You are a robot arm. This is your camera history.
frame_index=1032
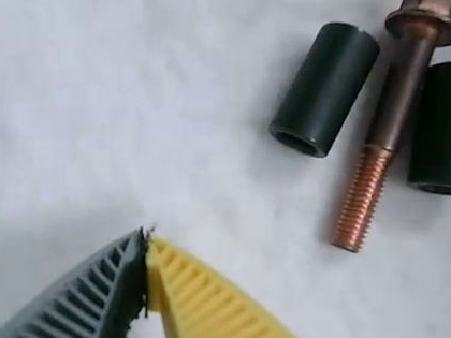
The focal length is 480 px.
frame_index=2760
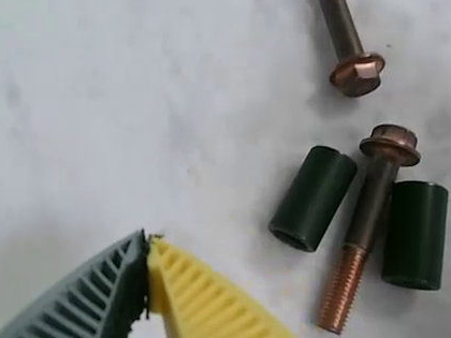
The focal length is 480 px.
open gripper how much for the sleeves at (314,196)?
Best guess: 0.017 m.
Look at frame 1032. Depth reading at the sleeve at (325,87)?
0.133 m from the camera.
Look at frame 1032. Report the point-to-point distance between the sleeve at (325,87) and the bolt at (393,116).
Straight line: 0.021 m.
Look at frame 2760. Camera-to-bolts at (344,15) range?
Its depth is about 0.193 m.
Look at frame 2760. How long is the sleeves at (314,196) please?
Roughly 0.037 m.
